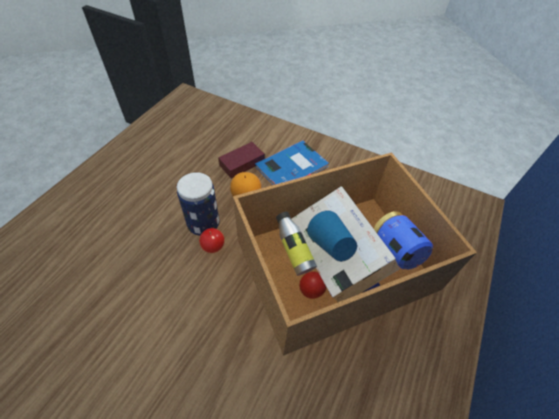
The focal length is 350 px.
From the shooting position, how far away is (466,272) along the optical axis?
0.849 m

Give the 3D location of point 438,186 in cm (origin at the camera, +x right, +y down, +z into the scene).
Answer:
(46.2, -6.7, 101.9)

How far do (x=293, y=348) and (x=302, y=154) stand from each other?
0.568 m

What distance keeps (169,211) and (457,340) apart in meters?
0.744

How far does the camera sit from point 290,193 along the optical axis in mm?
806

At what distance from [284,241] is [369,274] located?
185 millimetres

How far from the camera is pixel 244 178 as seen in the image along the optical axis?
90.7 centimetres

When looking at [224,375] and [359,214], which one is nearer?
[224,375]

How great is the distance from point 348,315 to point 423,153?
1.825 m

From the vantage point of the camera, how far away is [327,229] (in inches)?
26.66

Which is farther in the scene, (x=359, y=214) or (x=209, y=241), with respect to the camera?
(x=209, y=241)

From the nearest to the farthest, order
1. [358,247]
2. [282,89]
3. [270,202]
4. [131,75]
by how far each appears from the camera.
[358,247], [270,202], [131,75], [282,89]

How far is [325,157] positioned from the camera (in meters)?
1.075

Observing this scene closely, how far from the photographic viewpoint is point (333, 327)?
69.9 centimetres

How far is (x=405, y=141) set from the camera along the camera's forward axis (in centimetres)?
228.8

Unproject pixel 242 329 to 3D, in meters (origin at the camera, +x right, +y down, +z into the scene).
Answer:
(-0.079, 0.255, 0.746)

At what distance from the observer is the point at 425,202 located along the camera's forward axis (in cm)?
77.3
